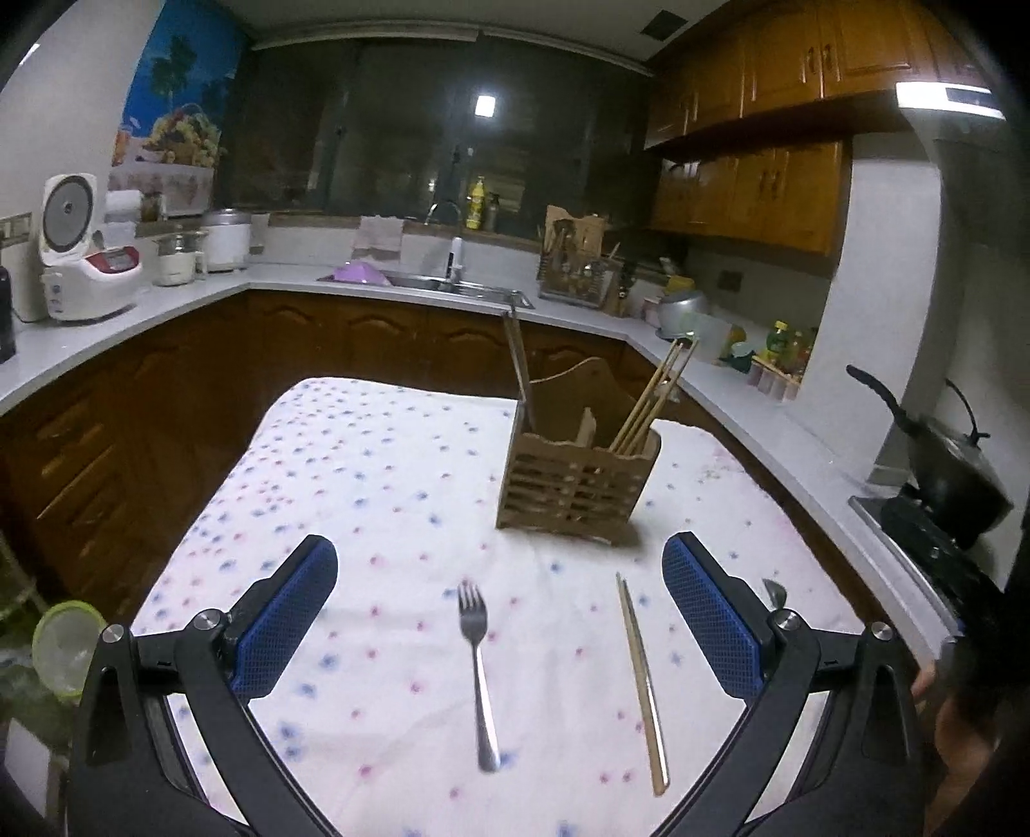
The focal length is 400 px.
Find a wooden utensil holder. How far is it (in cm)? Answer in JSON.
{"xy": [559, 487], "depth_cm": 39.6}
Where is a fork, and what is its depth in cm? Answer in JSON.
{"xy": [470, 602], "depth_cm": 32.1}
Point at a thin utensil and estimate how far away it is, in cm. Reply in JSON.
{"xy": [652, 727], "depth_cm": 22.4}
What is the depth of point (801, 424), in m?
0.850
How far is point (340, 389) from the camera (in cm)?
63.6
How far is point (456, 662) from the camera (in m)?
0.265
